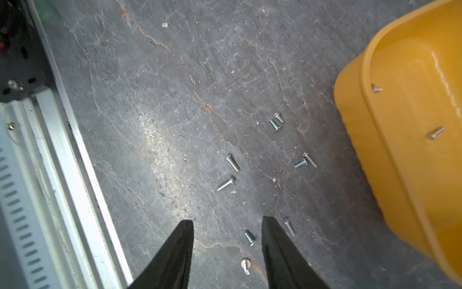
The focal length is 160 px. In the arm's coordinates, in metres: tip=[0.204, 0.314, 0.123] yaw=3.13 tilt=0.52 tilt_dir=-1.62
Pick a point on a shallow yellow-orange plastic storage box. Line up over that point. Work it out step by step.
Shallow yellow-orange plastic storage box: at (398, 88)
Going straight down, the gripper lands at: (226, 187)
Offset right in the picture ≈ 0.223 m
Offset up in the picture ≈ 0.120 m
Picture right, in the arm's axes = (cos(yaw), sin(yaw)) = (cos(3.13), sin(3.13)) = (-1.000, 0.012)
Picture up, in the arm's axes = (-sin(yaw), cos(yaw)) = (-0.012, -1.000)
Move = offset right × picture right + offset up × picture up = 0.223 × (-1.000, 0.012) + 0.120 × (-0.012, -1.000) = (-0.224, -0.117) m
Target = tip + move = (0.204, 0.314) + (-0.224, -0.117) = (-0.020, 0.197) m
Length of the move = √((-0.224)² + (-0.117)²) = 0.253 m
Already lined up (within 0.02 m)? 0.253 ≥ 0.02, so no
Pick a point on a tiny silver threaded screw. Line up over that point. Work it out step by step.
Tiny silver threaded screw: at (247, 233)
Going straight down, the gripper lands at: (226, 187)
Offset right in the picture ≈ 0.027 m
Offset up in the picture ≈ -0.055 m
Picture right, in the arm's axes = (cos(yaw), sin(yaw)) = (cos(3.13), sin(3.13)) = (-1.000, 0.012)
Picture up, in the arm's axes = (-sin(yaw), cos(yaw)) = (-0.012, -1.000)
Move = offset right × picture right + offset up × picture up = 0.027 × (-1.000, 0.012) + (-0.055) × (-0.012, -1.000) = (-0.026, 0.055) m
Target = tip + move = (0.204, 0.314) + (-0.026, 0.055) = (0.178, 0.369) m
Length of the move = √((-0.026)² + 0.055²) = 0.061 m
Already lined up (within 0.02 m)? 0.061 ≥ 0.02, so no
